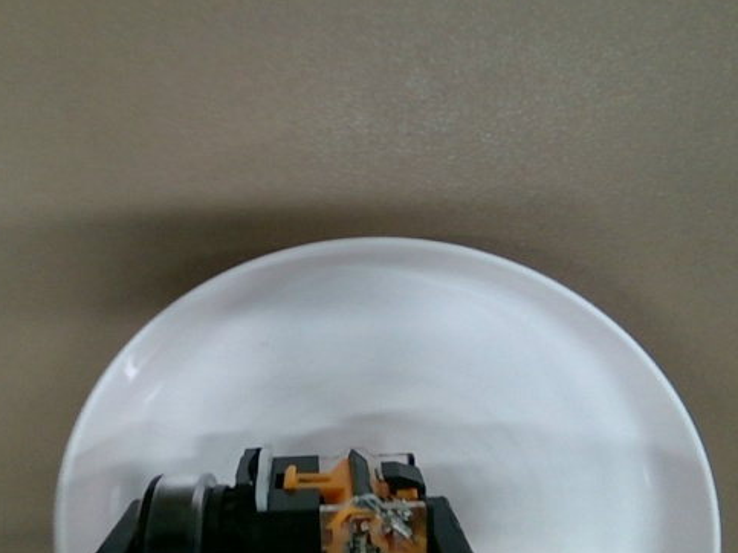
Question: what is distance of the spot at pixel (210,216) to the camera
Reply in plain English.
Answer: It's about 0.169 m away.

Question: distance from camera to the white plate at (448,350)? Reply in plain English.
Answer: I'd estimate 0.168 m.

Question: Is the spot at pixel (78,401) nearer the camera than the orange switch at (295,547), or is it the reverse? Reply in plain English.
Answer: It looks like the orange switch at (295,547) is nearer.

